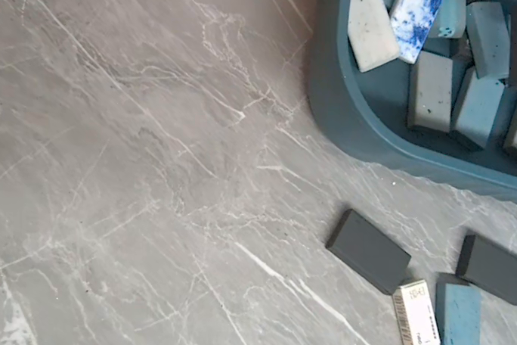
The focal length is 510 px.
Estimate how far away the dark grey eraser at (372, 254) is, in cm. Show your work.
True size ≈ 4.8 cm
Opposite edges: (337, 227), (404, 279)
Size in pixels = √((404 - 337)² + (279 - 227)²) = 85 px
Depth = focal length × true size / size in pixels = 510 × 4.8 / 85 = 28.8 cm
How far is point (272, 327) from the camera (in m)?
0.269
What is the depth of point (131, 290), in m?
0.252
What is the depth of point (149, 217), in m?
0.259
